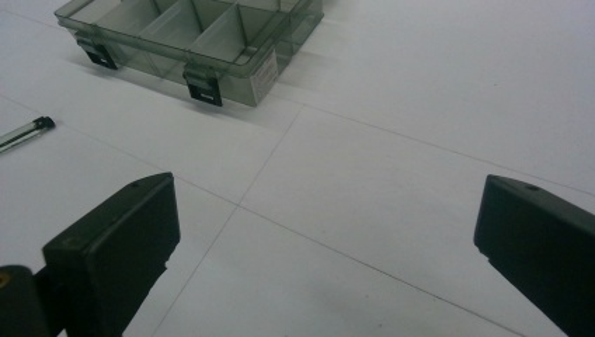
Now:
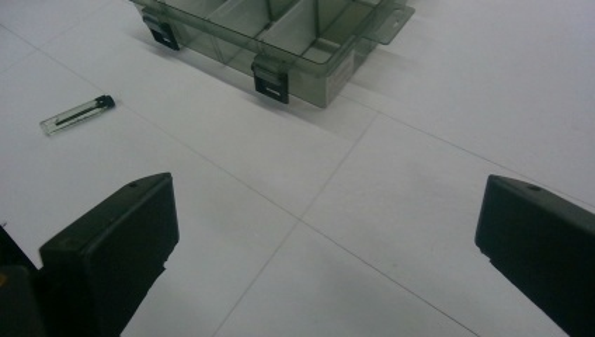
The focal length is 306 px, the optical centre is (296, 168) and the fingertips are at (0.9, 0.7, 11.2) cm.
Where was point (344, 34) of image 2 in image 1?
[264, 39]
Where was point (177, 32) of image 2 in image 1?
[113, 53]
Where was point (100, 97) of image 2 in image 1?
[38, 119]
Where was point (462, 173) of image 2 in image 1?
[383, 149]
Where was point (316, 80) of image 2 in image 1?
[241, 81]
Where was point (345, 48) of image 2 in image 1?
[265, 50]
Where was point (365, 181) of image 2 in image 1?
[295, 165]
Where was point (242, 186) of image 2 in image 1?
[183, 183]
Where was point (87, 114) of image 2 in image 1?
[26, 136]
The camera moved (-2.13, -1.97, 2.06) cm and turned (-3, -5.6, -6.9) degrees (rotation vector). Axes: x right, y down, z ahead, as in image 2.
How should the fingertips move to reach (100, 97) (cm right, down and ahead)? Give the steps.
In image 1: (38, 119)
Lens distortion: small
With the camera's turn undone = (38, 119) rotated by (3, 5.6, 6.9) degrees = (91, 79)
Shift in y = 79 - 97 = -18 px
Pixels from centre = 79 - 168 = -89 px
Depth = (focal length * move down - pixels from centre * move ahead) / shift = (306 * (-1.97) - (-89) * 2.06) / (-18) = (-602.82 - (-183.34)) / (-18) = -419.48 / (-18) = 23.3 cm
Right of the camera ~ -15.1 cm
Down from the camera ~ -5.4 cm
From the fingertips = (right, down, depth) - fingertips = (-15.1, -5.4, 23.3) - (0.9, 0.7, 11.2) = (-16.0, -6.1, 12.1) cm
Would the fingertips close on that exact spot? no
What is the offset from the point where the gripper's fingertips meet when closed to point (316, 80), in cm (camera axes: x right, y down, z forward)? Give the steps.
In image 1: (241, 81)
Lens distortion: small
With the camera's turn undone = (241, 81) rotated by (3, 5.6, 6.9) degrees = (283, 60)
Shift in x = 283 - 316 = -33 px
Pixels from centre = 283 - 296 = -13 px
Depth = (focal length * move right - pixels from centre * move ahead) / shift = (306 * (-2.13) - (-13) * 2.06) / (-33) = (-651.78 - (-26.78)) / (-33) = -625 / (-33) = 18.9 cm
Right of the camera = (x - centre x) * depth / focal length = (316 - 296) * 18.9 / 306 = 1.2 cm
Down from the camera = (y - centre y) * depth / focal length = (80 - 168) * 18.9 / 306 = -5.4 cm
From the fingertips = (right, down, depth) - fingertips = (1.2, -5.4, 18.9) - (0.9, 0.7, 11.2) = (0.3, -6.1, 7.7) cm
Would the fingertips close on that exact spot? no
